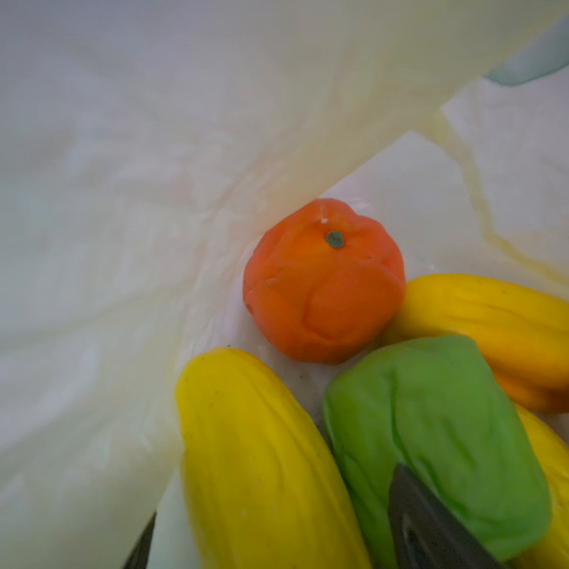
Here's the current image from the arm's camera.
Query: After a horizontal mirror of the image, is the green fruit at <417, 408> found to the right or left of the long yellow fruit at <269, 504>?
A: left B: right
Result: A
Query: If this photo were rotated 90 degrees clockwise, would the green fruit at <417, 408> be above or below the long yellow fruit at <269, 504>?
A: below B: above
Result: A
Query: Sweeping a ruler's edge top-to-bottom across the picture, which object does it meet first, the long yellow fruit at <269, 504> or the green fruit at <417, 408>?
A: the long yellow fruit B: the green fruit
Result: B
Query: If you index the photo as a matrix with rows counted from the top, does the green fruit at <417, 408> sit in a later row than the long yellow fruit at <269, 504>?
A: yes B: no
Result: B
